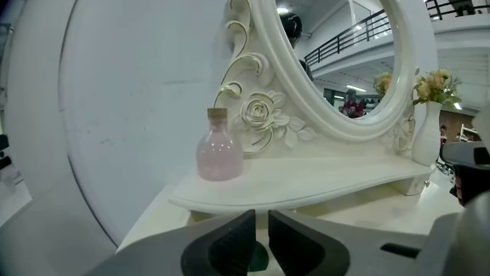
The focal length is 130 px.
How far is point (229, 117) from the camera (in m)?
0.229
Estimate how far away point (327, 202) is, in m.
0.266
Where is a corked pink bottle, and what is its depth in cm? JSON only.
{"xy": [219, 155], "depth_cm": 17.9}
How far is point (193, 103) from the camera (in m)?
0.250
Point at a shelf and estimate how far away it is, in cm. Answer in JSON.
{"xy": [327, 181], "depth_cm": 19.0}
